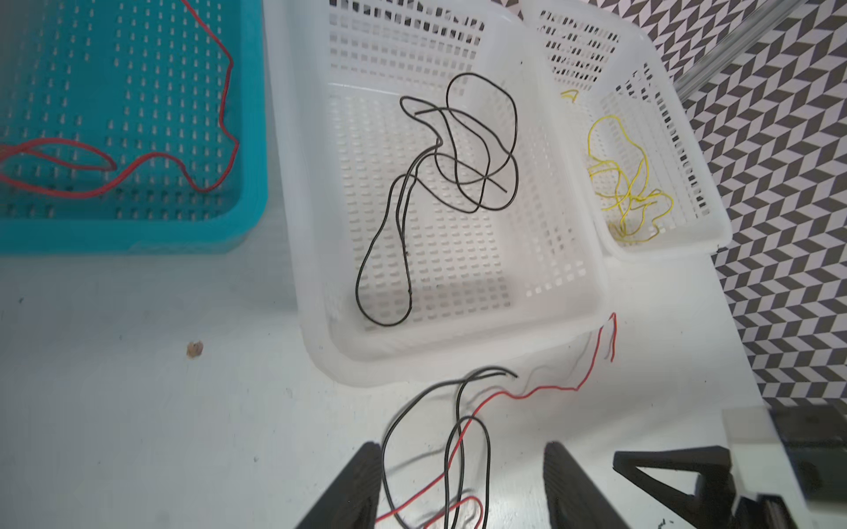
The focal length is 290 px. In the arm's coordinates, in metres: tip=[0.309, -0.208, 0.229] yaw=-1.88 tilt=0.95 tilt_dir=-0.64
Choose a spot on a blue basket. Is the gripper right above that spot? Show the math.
Blue basket: at (113, 70)
Where the gripper would land: (354, 437)
Gap right in the picture: about -0.246 m
Gap up in the picture: about 0.285 m
Picture right, in the arm's axes = (cos(yaw), sin(yaw)) = (cos(-1.88), sin(-1.88)) = (-0.304, -0.953)
Picture up, in the arm's axes = (-sin(yaw), cos(yaw)) = (0.953, -0.304)
Move = gap right * picture right + gap up * picture up = -0.246 * (-0.304, -0.953) + 0.285 * (0.953, -0.304) = (0.346, 0.148) m
Goal = tip + move = (0.309, -0.208) + (0.346, 0.148) = (0.655, -0.060) m
Distance to move = sqrt(0.346^2 + 0.148^2) = 0.376 m
Lined up (within 0.02 m)? 0.376 >= 0.02, so no
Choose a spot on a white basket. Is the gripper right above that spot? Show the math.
White basket: at (510, 289)
Where the gripper would land: (354, 437)
Gap right in the picture: about 0.171 m
Gap up in the picture: about 0.158 m
Picture right, in the arm's axes = (cos(yaw), sin(yaw)) = (cos(-1.88), sin(-1.88)) = (-0.304, -0.953)
Picture up, in the arm's axes = (-sin(yaw), cos(yaw)) = (0.953, -0.304)
Move = gap right * picture right + gap up * picture up = 0.171 * (-0.304, -0.953) + 0.158 * (0.953, -0.304) = (0.099, -0.211) m
Goal = tip + move = (0.309, -0.208) + (0.099, -0.211) = (0.408, -0.419) m
Distance to move = sqrt(0.099^2 + (-0.211)^2) = 0.233 m
Lined up (within 0.02 m)? 0.233 >= 0.02, so no
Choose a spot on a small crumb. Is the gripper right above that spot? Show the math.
Small crumb: at (195, 348)
Where the gripper would land: (354, 437)
Gap right in the picture: about -0.131 m
Gap up in the picture: about 0.063 m
Picture right, in the arm's axes = (cos(yaw), sin(yaw)) = (cos(-1.88), sin(-1.88)) = (-0.304, -0.953)
Picture up, in the arm's axes = (-sin(yaw), cos(yaw)) = (0.953, -0.304)
Move = gap right * picture right + gap up * picture up = -0.131 * (-0.304, -0.953) + 0.063 * (0.953, -0.304) = (0.100, 0.106) m
Goal = tip + move = (0.309, -0.208) + (0.100, 0.106) = (0.409, -0.102) m
Distance to move = sqrt(0.100^2 + 0.106^2) = 0.146 m
Lined up (within 0.02 m)? 0.146 >= 0.02, so no
